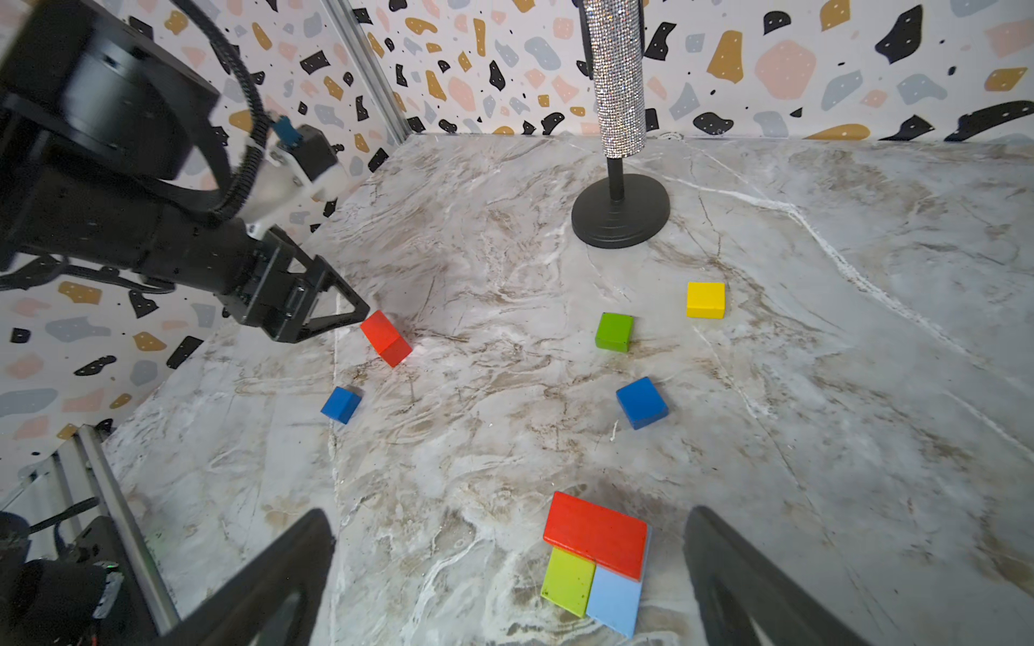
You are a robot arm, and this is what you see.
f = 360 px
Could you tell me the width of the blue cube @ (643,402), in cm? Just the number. 3.1
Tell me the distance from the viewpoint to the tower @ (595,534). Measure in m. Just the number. 0.225
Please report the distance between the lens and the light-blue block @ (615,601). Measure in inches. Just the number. 8.9
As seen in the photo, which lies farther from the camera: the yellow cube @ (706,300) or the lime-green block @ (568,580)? yellow cube
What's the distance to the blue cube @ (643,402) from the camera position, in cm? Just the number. 29.1
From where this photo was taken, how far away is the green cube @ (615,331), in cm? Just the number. 33.6
